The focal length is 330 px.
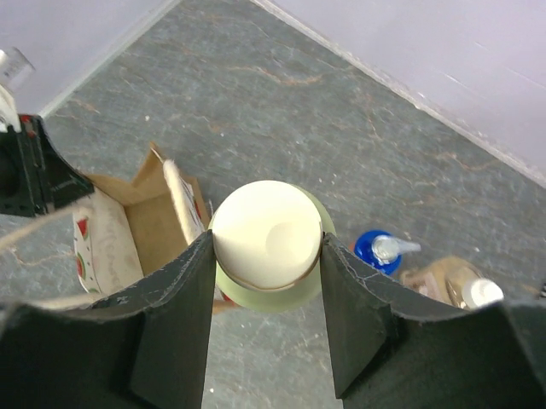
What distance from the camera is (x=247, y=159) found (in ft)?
1.883

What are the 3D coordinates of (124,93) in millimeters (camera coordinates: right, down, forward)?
(-279, -211, 621)

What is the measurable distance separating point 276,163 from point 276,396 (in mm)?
358

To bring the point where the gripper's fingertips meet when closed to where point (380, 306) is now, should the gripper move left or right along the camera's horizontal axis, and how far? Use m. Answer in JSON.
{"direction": "right", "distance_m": 0.025}

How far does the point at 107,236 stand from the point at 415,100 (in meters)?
0.550

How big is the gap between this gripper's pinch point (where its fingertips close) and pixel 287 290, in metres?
0.025

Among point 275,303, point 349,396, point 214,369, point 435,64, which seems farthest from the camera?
point 435,64

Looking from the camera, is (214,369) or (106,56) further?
(106,56)

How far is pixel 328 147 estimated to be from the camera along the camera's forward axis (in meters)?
0.576

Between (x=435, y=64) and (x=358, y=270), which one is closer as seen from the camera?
(x=358, y=270)

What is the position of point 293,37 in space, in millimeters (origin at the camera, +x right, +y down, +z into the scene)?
(41, -327, 645)

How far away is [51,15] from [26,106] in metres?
0.175

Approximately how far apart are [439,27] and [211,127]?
1.280 ft

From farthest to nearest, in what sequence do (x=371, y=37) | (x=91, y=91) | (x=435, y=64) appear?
(x=91, y=91), (x=371, y=37), (x=435, y=64)

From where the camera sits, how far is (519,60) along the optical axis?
445 mm

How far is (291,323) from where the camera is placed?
1.622 ft

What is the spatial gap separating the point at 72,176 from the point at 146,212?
0.578ft

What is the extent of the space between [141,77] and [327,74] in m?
0.352

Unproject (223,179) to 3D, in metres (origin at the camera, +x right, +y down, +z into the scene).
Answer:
(-0.084, -0.044, 0.565)

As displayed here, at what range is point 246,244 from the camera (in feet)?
0.449

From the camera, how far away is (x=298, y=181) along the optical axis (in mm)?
560

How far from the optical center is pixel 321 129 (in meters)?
0.587

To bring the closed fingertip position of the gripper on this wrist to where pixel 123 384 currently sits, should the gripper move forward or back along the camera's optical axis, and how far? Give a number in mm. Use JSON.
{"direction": "back", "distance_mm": 91}

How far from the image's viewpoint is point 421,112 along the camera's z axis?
1.940ft

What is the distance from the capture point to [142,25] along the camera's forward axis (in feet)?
2.187

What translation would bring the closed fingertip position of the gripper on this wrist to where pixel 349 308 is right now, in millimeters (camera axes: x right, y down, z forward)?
(23, 12, -58)

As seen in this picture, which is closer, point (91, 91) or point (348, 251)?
point (348, 251)
